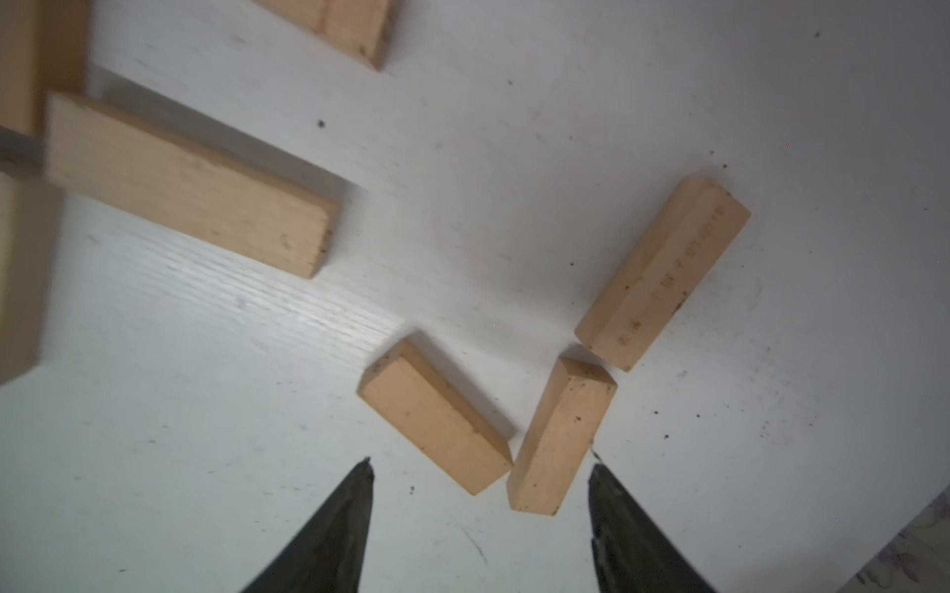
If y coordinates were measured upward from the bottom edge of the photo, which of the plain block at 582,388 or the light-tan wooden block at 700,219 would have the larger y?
the light-tan wooden block
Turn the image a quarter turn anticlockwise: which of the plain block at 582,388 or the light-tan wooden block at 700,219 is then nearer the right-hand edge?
the plain block
